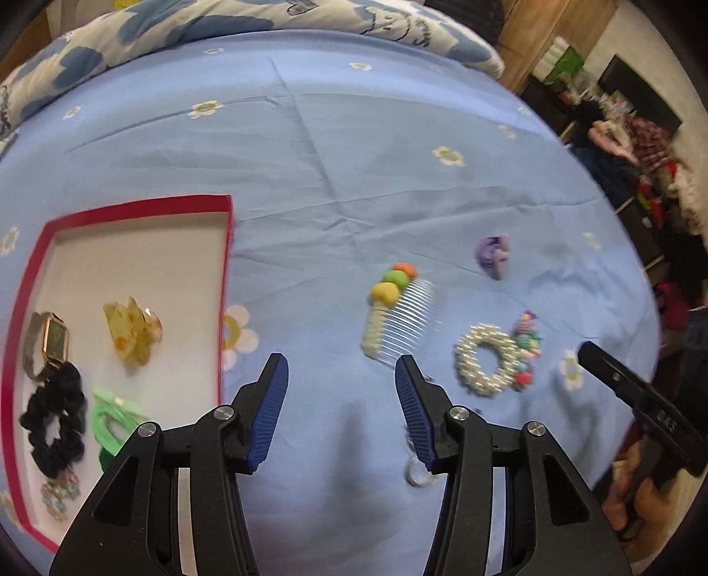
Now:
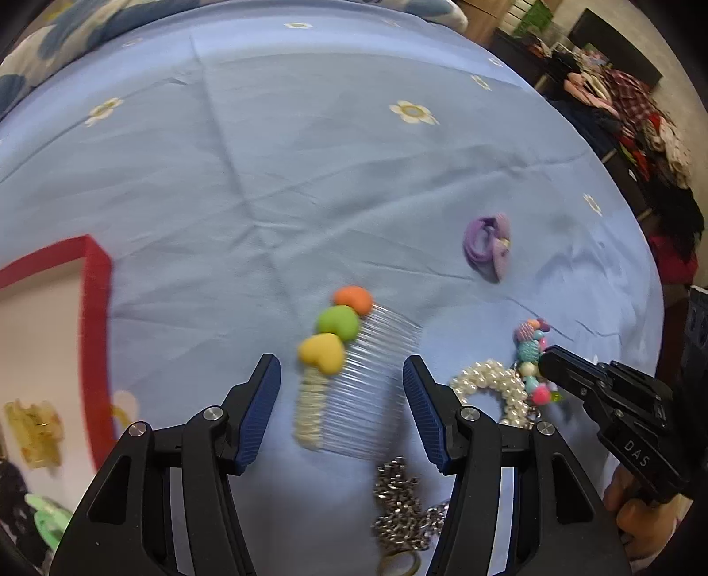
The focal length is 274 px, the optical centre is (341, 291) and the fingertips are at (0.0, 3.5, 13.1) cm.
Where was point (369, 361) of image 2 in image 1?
[413, 306]
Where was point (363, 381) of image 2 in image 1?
[408, 317]
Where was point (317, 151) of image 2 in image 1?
[381, 178]
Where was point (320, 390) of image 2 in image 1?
[382, 314]
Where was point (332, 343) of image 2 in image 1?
[393, 287]
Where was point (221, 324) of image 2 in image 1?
[321, 271]
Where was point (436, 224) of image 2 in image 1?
[458, 237]
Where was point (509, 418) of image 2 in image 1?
[503, 367]
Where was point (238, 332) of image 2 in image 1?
[332, 277]
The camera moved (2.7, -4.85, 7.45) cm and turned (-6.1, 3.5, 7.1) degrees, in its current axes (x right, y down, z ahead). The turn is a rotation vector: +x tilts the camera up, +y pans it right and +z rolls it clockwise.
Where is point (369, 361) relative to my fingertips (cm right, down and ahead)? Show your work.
Match in image 1: (413, 306)
Lens distortion: small
Corrected for the turn = (413, 306) rotated by (6.1, -3.5, -7.1) degrees = (395, 269)
Shift in y = 269 - 361 = -92 px
Pixels from centre = 269 - 291 = -22 px
Depth = (focal length × move down - pixels from centre × move ahead) / shift = (274 × (-4.85) - (-22) × 7.45) / (-92) = (-1328.9 - (-163.9)) / (-92) = -1165 / (-92) = 12.7 cm
Right of the camera = (x - centre x) × depth / focal length = (369 - 341) × 12.7 / 274 = 1.3 cm
Down from the camera = (y - centre y) × depth / focal length = (361 - 291) × 12.7 / 274 = 3.2 cm
Offset = (right, down, depth) - fingertips = (1.3, 3.2, 12.7) - (0.0, 3.5, 13.1) = (1.3, -0.3, -0.4) cm
Between the fingers? yes
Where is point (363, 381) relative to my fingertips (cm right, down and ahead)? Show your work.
Match in image 1: (408, 317)
Lens distortion: small
Corrected for the turn = (408, 317) rotated by (6.1, -3.5, -7.1) degrees = (391, 280)
Shift in y = 280 - 381 = -101 px
Pixels from centre = 280 - 291 = -11 px
Depth = (focal length × move down - pixels from centre × move ahead) / shift = (274 × (-4.85) - (-11) × 7.45) / (-101) = (-1328.9 - (-81.95)) / (-101) = -1246.95 / (-101) = 12.3 cm
Right of the camera = (x - centre x) × depth / focal length = (363 - 341) × 12.3 / 274 = 1.0 cm
Down from the camera = (y - centre y) × depth / focal length = (381 - 291) × 12.3 / 274 = 4.0 cm
Offset = (right, down, depth) - fingertips = (1.0, 4.0, 12.3) - (0.0, 3.5, 13.1) = (1.0, 0.5, -0.8) cm
Between the fingers? yes
